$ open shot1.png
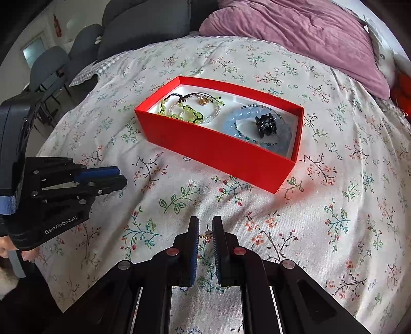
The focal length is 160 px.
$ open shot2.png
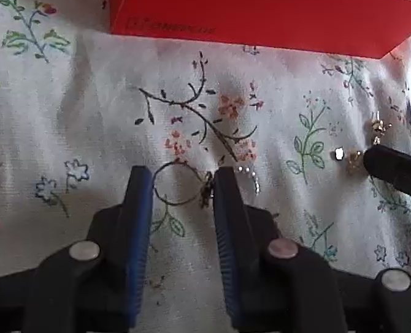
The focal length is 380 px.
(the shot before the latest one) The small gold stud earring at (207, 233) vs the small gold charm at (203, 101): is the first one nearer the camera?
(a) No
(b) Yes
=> b
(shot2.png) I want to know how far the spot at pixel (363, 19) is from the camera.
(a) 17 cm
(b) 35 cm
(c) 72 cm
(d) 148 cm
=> a
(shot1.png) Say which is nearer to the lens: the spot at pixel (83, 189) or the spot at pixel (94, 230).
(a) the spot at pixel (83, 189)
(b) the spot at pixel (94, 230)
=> a
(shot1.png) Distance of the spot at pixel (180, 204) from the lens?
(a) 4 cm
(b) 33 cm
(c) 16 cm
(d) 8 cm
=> c
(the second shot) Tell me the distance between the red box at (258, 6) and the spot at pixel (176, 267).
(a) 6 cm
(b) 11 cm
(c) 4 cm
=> b
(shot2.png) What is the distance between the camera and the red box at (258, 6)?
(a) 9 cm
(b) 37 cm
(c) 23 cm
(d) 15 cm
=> d
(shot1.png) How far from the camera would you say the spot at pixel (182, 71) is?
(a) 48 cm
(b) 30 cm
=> b
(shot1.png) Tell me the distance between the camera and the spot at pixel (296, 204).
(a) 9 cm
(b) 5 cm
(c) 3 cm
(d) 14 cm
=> d
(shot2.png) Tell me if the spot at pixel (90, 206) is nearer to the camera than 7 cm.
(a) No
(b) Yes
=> a
